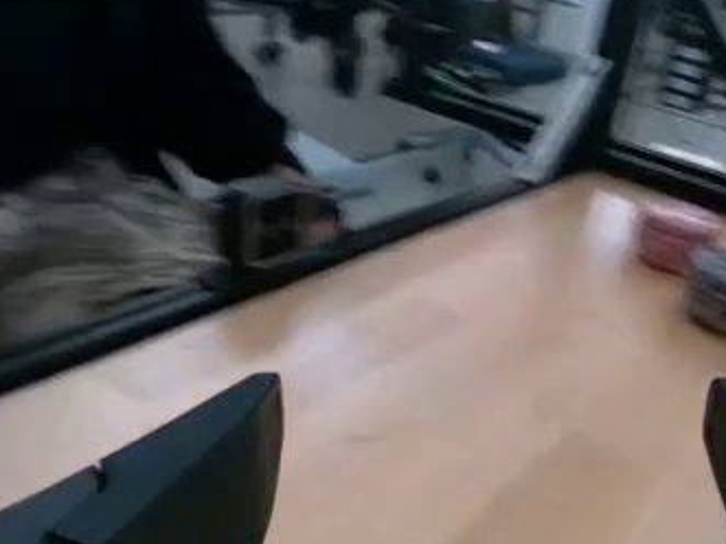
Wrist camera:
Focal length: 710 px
What distance is pixel 617,88 from the camera at?
Answer: It's about 68.7 centimeters away.
Looking at this photo, is pixel 167,479 farther from the camera than pixel 597,501?
Answer: no
Which has the larger depth value, pixel 284,481 or pixel 66,262?
Answer: Pixel 66,262.
If you measured from the camera, how much farther would pixel 720,180 be than pixel 624,262?
Answer: Roughly 15.4 centimeters.
